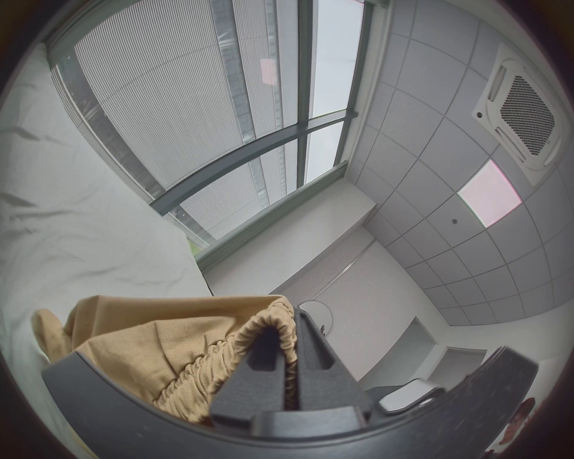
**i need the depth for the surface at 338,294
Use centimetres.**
Approximately 251.8 cm

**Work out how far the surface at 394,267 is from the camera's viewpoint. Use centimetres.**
Approximately 264.8 cm

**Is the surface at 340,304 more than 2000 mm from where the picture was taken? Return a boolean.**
True

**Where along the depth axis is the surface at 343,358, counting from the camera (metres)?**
Approximately 2.040 m

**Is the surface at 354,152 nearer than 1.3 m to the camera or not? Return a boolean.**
False

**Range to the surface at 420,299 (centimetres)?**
Approximately 233.1 cm

